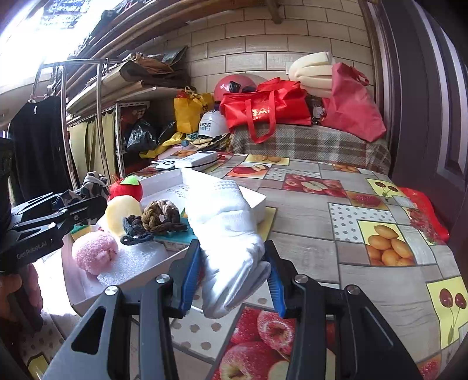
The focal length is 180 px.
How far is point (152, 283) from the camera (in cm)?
7.2
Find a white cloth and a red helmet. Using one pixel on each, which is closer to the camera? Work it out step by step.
White cloth: pixel (221, 219), depth ≈ 11.0 cm
Red helmet: pixel (234, 82), depth ≈ 79.3 cm
Comparison: 11.0 < 79.3
Closer: white cloth
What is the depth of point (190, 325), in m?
0.136
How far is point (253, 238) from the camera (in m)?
0.101
